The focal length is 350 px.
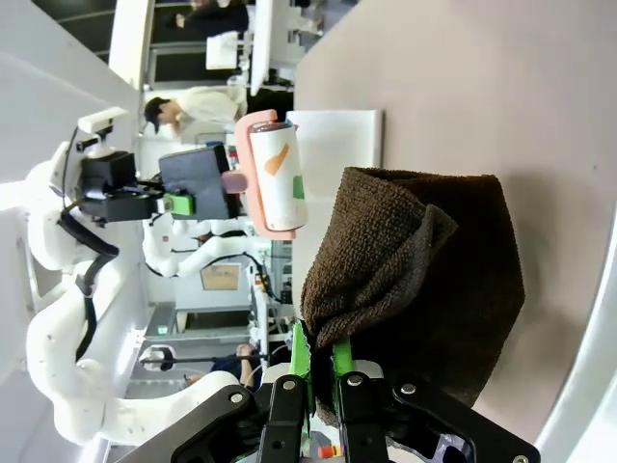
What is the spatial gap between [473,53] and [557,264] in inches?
6.18

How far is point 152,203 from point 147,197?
0.033ft

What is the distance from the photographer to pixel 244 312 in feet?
18.16

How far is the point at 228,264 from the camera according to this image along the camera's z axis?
2999 mm

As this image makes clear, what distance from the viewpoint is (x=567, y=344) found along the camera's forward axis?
146 mm

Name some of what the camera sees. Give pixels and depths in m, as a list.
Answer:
- cloth (424, 270): 0.120 m

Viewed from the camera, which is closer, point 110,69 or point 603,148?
point 603,148

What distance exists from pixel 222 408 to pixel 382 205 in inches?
3.35

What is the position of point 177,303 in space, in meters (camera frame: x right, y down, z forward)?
(-2.196, 1.102, 5.583)

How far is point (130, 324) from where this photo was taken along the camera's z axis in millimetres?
4493

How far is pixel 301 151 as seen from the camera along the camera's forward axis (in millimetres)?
414

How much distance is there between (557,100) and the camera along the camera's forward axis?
0.15 m

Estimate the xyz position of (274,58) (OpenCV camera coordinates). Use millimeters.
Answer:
(-153, -798, 1428)

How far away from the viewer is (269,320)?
2355 mm

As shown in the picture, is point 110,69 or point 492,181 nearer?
point 492,181

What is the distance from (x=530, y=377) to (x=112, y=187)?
0.47 meters

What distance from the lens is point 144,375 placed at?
388.9 cm

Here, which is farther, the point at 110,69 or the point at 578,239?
the point at 110,69
